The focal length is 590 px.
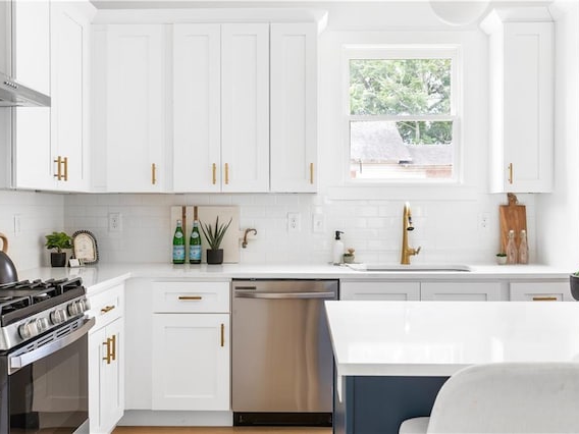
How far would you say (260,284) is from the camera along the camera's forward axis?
131 inches

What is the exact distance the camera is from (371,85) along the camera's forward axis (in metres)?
4.08

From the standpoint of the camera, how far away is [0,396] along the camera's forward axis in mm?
1926

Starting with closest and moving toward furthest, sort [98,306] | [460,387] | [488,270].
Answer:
[460,387] → [98,306] → [488,270]

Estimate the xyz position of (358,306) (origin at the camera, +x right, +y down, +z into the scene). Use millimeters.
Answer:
(252, 327, 2151)

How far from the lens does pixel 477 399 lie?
1115mm

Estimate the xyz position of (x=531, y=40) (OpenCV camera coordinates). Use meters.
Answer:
(1.52, -1.11, 3.66)

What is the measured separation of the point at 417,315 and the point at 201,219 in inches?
89.2

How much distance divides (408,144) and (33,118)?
2403mm

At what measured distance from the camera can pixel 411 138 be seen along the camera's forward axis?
409cm

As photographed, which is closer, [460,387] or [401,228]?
[460,387]

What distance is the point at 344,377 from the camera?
5.15 ft

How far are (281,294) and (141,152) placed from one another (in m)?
1.27

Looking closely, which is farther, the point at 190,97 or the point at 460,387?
the point at 190,97

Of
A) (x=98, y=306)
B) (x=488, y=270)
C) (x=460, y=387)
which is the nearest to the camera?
(x=460, y=387)

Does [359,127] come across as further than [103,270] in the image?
Yes

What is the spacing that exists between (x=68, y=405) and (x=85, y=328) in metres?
0.32

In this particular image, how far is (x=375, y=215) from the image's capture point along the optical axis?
400 cm

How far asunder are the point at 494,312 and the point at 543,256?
2.09 m

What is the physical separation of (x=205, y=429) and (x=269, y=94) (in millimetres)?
2039

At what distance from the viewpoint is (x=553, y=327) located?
1.76m

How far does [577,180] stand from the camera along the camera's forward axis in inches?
133

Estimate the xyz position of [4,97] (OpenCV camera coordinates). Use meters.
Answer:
(-1.20, -0.50, 2.49)
